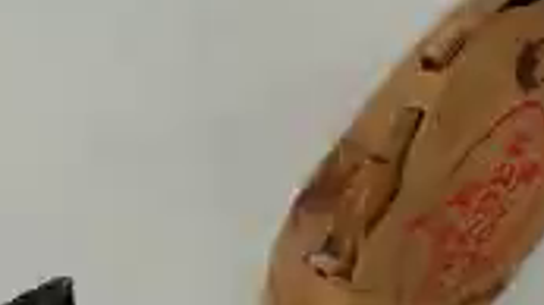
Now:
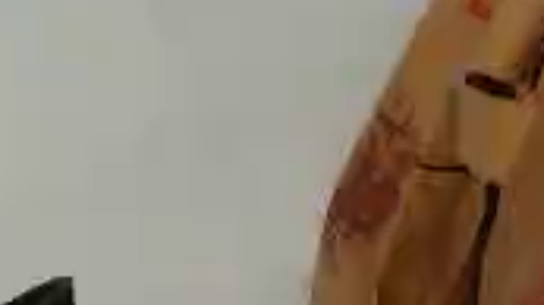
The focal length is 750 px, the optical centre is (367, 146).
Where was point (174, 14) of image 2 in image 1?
[205, 46]
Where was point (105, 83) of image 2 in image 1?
[140, 86]
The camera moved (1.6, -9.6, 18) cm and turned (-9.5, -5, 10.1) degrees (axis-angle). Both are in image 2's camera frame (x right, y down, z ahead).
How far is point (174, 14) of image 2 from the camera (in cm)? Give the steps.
Match in image 1: (205, 46)
Lens distortion: small
With the camera's turn undone = (205, 46) rotated by (9.5, 5, -10.1) degrees = (242, -56)
Disparity in y = -56 - 14 = -70 px
Pixels from centre = -56 - 146 = -202 px
Depth = (focal length * move down - pixels from centre * move ahead) / disparity = (750 * (-9.6) - (-202) * 18) / (-70) = (-7200 - (-3636)) / (-70) = -3564 / (-70) = 50.9 cm
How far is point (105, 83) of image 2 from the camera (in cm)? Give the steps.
Match in image 1: (140, 86)
Lens distortion: small
With the camera's turn undone = (140, 86) rotated by (9.5, 5, -10.1) degrees = (187, -3)
Disparity in y = -3 - 83 = -86 px
Pixels from centre = -3 - 146 = -149 px
Depth = (focal length * move down - pixels from centre * move ahead) / disparity = (750 * (-9.6) - (-149) * 18) / (-86) = (-7200 - (-2682)) / (-86) = -4518 / (-86) = 52.5 cm
